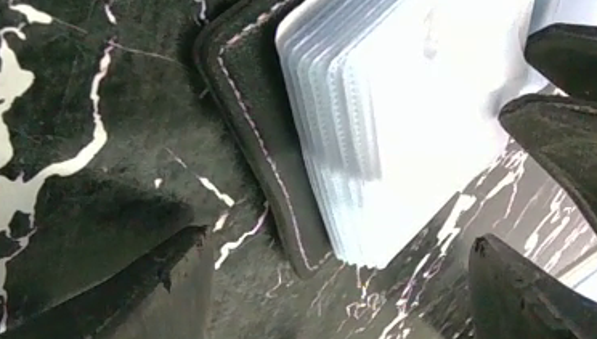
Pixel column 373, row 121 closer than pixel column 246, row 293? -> yes
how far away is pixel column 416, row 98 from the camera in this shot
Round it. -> around 14cm
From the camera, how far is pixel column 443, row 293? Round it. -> around 35cm
